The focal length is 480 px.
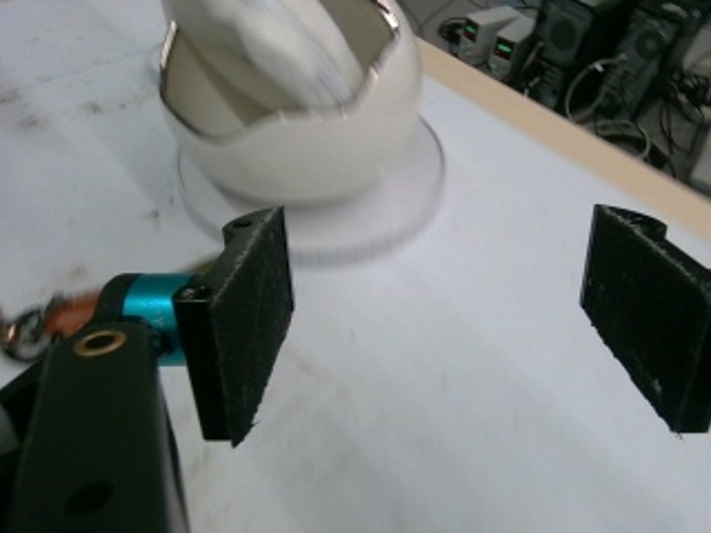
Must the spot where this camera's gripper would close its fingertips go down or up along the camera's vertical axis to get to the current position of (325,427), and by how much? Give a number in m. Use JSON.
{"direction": "down", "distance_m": 0.065}

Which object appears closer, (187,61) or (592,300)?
(592,300)

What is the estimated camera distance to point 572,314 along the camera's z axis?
257 millimetres

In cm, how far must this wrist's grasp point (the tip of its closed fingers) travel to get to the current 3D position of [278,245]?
3.8

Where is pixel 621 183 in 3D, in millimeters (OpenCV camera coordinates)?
(194, -61, 336)

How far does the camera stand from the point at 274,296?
0.10m

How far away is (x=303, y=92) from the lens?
19.9 cm

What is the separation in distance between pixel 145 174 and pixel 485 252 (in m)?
0.21

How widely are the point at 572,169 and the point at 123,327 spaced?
0.33 m

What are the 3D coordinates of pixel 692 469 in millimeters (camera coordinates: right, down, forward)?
(154, 93, 207)

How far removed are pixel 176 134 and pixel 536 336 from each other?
0.680 ft

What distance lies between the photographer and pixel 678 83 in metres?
1.57

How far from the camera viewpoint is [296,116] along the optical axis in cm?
20.4

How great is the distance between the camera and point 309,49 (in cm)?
19.2

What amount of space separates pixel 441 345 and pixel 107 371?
0.19 metres

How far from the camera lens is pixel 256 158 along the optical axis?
218 millimetres

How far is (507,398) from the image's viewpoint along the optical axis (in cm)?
22.6

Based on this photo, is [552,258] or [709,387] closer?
[709,387]

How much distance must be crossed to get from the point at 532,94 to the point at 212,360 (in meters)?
1.66

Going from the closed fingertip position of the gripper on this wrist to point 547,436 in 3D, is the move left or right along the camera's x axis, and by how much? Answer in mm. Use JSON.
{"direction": "right", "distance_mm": 69}

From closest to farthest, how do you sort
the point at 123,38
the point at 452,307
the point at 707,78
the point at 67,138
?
the point at 452,307
the point at 67,138
the point at 123,38
the point at 707,78

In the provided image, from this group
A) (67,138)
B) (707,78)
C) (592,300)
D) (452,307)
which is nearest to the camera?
(592,300)

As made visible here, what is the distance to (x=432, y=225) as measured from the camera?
293 mm

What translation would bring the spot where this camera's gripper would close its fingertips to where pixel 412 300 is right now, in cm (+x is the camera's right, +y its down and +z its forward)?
(1.2, 1.2, 14.8)

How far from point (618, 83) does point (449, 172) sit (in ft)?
4.69

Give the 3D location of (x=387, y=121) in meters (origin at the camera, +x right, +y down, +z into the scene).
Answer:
(0.015, -0.067, 0.222)

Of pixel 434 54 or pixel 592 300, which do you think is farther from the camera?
pixel 434 54
